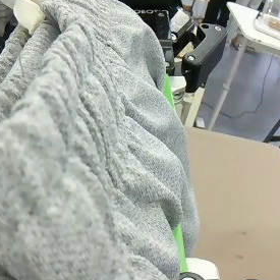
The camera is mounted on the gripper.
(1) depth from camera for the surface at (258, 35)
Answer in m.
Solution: 1.74
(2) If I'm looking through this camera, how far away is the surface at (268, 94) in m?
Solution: 3.29
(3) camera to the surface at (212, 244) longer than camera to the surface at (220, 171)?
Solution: no
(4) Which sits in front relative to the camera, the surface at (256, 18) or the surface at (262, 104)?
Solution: surface at (256, 18)
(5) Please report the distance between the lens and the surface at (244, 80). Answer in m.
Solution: 3.41
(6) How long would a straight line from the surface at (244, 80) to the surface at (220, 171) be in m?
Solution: 2.82
